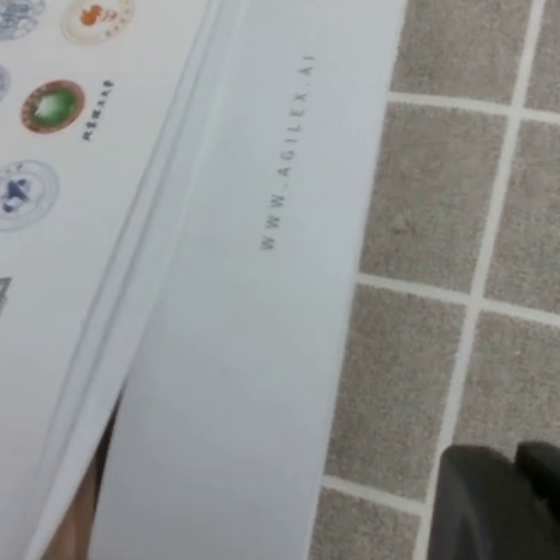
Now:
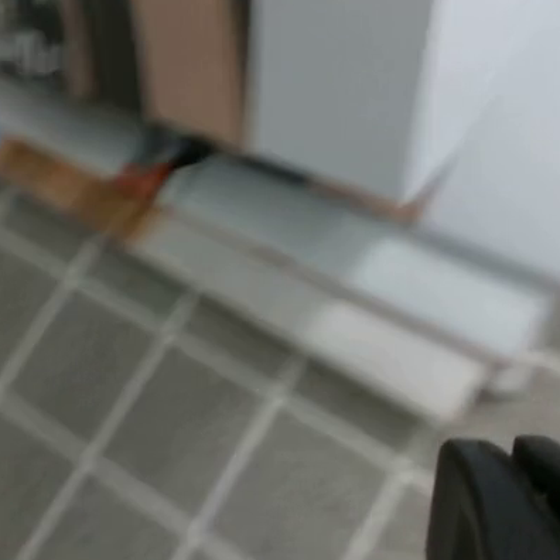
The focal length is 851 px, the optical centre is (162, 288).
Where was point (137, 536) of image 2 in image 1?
out of view
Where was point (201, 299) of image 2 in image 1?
out of view
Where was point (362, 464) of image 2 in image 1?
out of view
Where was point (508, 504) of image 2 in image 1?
on the gripper
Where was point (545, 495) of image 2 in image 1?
on the gripper
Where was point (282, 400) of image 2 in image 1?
out of view
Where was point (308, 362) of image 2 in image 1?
out of view
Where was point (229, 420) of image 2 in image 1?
out of view
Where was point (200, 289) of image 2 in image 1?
out of view
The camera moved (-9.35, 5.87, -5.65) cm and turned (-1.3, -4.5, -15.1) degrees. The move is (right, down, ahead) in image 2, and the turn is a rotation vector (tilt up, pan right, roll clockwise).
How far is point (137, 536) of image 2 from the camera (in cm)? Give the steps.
In image 1: out of view, so can't triangulate
Depth by eye ~ 23.9 cm
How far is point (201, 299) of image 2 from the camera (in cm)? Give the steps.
In image 1: out of view, so can't triangulate
Depth by eye ~ 26.0 cm
